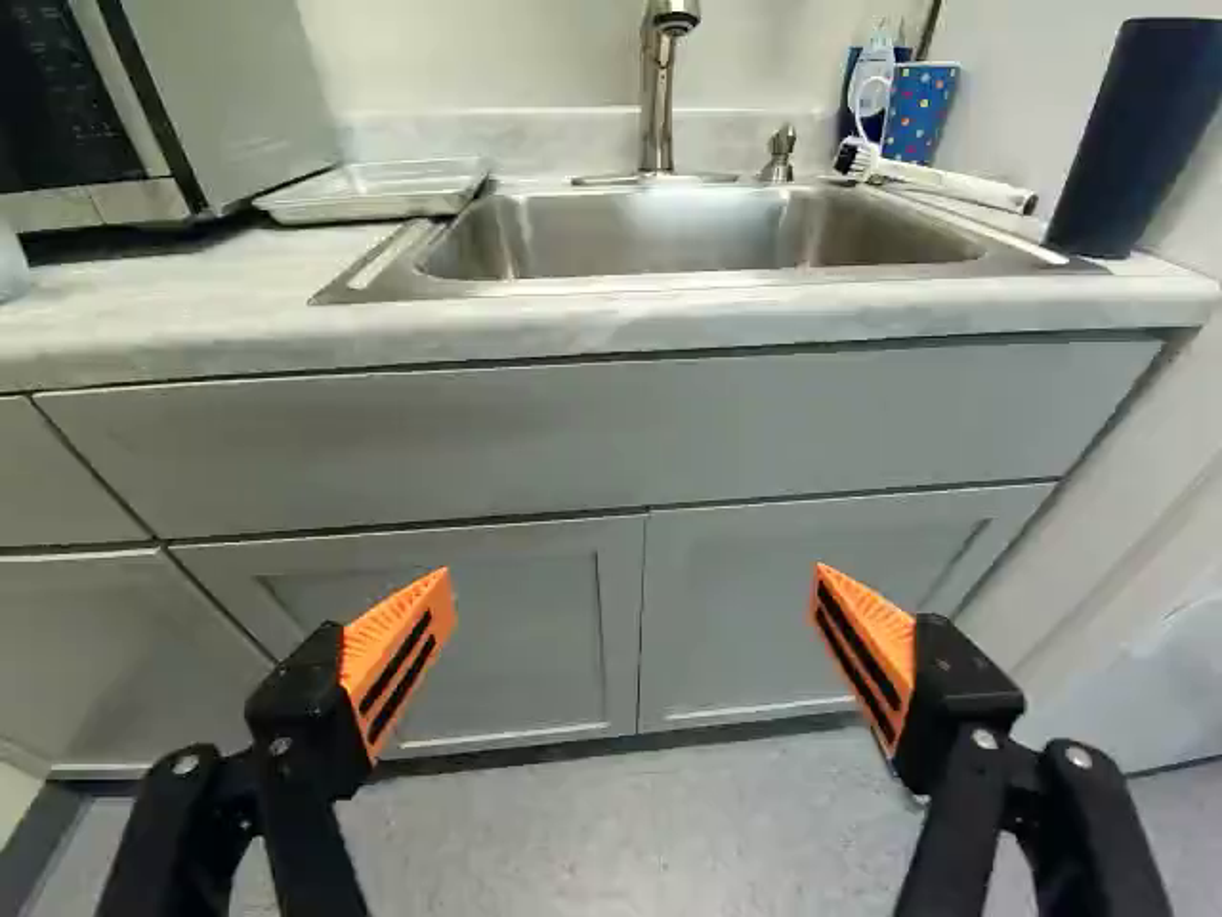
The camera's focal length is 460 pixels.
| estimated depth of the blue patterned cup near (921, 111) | 62cm |
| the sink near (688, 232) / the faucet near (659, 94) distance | 18cm |
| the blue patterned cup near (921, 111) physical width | 8cm |
